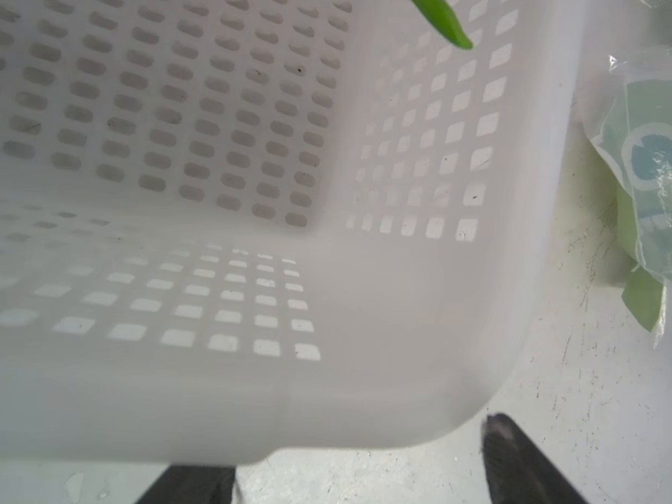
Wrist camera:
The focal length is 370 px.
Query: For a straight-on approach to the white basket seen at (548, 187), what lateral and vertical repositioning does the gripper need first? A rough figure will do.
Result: right: 0.05 m, up: 0.05 m
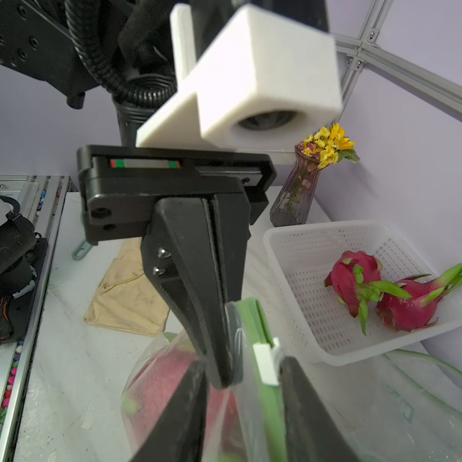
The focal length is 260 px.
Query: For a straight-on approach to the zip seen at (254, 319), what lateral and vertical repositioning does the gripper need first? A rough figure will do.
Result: right: 0.00 m, up: 0.01 m
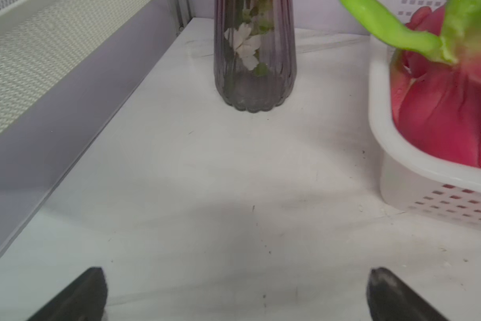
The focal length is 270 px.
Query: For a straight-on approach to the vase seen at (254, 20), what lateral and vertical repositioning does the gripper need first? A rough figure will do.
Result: right: 0.01 m, up: 0.06 m
